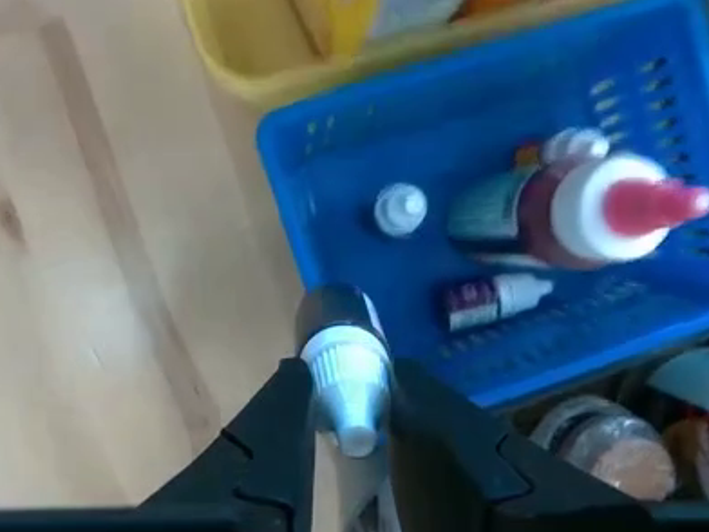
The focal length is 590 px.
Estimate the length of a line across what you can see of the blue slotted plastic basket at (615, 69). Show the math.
Physical size ≈ 11.3 cm
Edge pixels: (475, 48), (579, 376)
Apparent size = √((579 - 475)² + (376 - 48)²) = 344 px
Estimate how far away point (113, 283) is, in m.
0.240
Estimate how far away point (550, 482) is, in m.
0.062
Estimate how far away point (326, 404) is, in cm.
9.7
